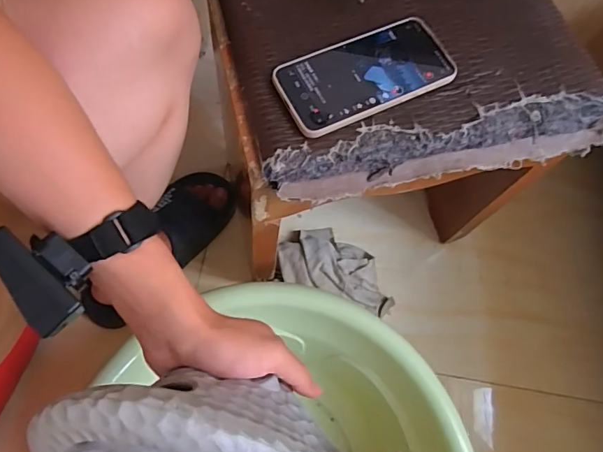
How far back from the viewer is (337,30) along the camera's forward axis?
44.3 cm

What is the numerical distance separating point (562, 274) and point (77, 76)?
0.850m

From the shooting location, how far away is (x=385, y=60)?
43.6 centimetres

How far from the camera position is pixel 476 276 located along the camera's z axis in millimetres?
832

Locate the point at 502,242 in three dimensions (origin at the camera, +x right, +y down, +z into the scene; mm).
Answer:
(367, 26, 861)

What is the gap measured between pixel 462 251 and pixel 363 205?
19.4cm

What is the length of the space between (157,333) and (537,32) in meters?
0.475

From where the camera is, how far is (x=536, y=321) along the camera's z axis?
81.4 centimetres

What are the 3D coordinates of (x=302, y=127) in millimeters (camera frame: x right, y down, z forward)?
(0, -89, 404)

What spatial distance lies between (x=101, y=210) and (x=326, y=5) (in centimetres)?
32.3

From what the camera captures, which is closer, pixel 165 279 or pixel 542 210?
pixel 165 279

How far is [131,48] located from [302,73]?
0.522 ft

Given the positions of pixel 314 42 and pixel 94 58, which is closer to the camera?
pixel 94 58

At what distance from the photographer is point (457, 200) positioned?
0.817 m

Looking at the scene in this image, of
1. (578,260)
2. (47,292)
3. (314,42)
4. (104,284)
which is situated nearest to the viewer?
(47,292)

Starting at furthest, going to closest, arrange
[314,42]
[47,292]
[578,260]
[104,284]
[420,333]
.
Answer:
[578,260]
[420,333]
[314,42]
[104,284]
[47,292]

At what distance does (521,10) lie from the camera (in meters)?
0.489

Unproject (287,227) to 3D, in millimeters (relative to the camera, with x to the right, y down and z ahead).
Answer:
(-26, 0, 820)

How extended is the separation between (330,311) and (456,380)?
0.977 ft

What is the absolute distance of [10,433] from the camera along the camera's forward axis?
0.685 m

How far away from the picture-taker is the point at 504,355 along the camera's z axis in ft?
2.579

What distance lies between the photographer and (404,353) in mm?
601

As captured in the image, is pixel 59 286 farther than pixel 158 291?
No
